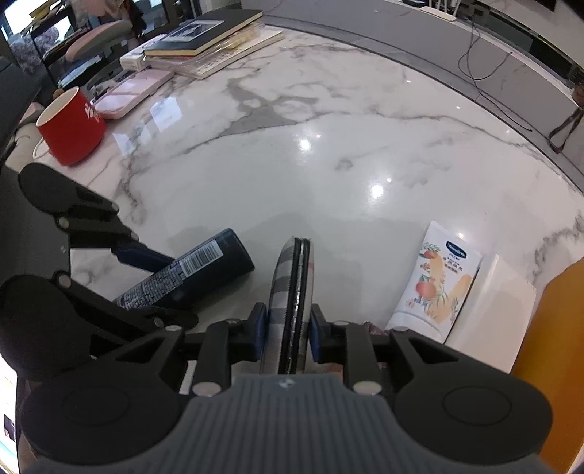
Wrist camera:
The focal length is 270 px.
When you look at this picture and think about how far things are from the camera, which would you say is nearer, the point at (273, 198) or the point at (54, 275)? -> Between the point at (273, 198) and the point at (54, 275), the one closer to the camera is the point at (54, 275).
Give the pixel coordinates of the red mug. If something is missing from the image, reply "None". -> (71, 127)
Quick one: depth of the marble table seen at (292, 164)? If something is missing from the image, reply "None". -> Relative to the camera, the marble table seen at (292, 164) sits at a depth of 10.1 inches.
